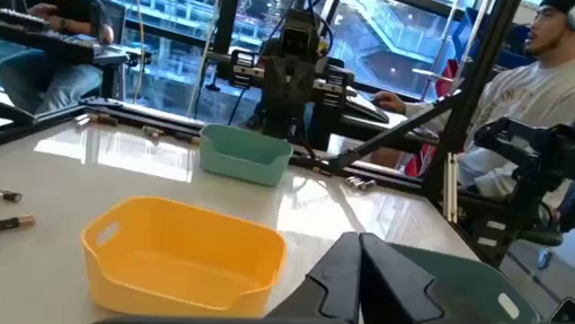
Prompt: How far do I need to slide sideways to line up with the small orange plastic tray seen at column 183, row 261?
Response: 141 millimetres left

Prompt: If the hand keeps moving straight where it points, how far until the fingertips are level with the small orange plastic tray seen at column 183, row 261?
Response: 215 millimetres

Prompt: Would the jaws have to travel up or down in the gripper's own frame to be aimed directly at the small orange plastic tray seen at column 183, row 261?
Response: down

